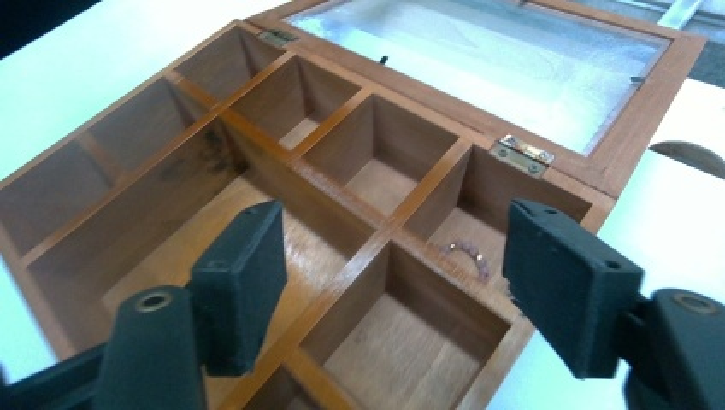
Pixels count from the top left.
Prompt: Please estimate how far the box lid near [477, 52] lies from the point at [166, 93].
Response: 23.2 cm

Prompt: Find the depth of the box lid near [477, 52].
Response: 29.5 cm

Prompt: How much more distant from the viewpoint is the point at [26, 94] than the point at [406, 103]?
Response: 13.8 cm

